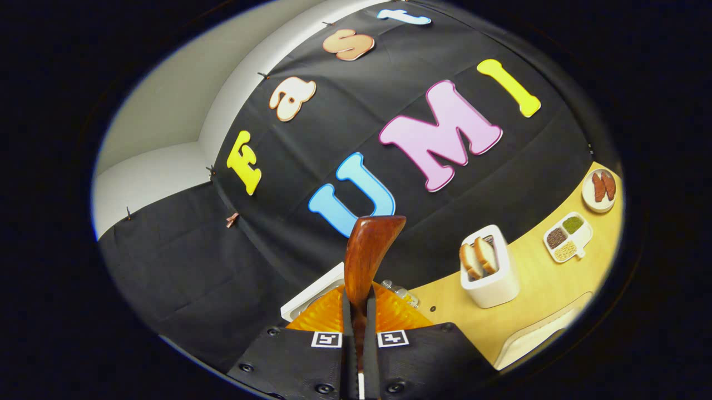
Which has more distance from the camera: the spot at (x=248, y=241) or the spot at (x=420, y=253)?
[A] the spot at (x=248, y=241) [B] the spot at (x=420, y=253)
A
Which has more distance from the camera: the spot at (x=332, y=222) or the spot at (x=339, y=114)?
[A] the spot at (x=332, y=222) [B] the spot at (x=339, y=114)
A
Which has more distance from the camera: the spot at (x=381, y=118) or the spot at (x=471, y=289)?
[A] the spot at (x=381, y=118) [B] the spot at (x=471, y=289)
A
The spot at (x=424, y=210) is how far from the camera?
[A] 102.0 centimeters [B] 59.6 centimeters
B
How far are the spot at (x=332, y=222) and the spot at (x=420, y=253) from each other?
[A] 89.0 centimeters [B] 58.7 centimeters [C] 38.7 centimeters [D] 25.6 centimeters
C
Judging from the image, how far is the spot at (x=248, y=241) from the spot at (x=471, y=289)?
[A] 163.5 centimeters [B] 100.3 centimeters
B
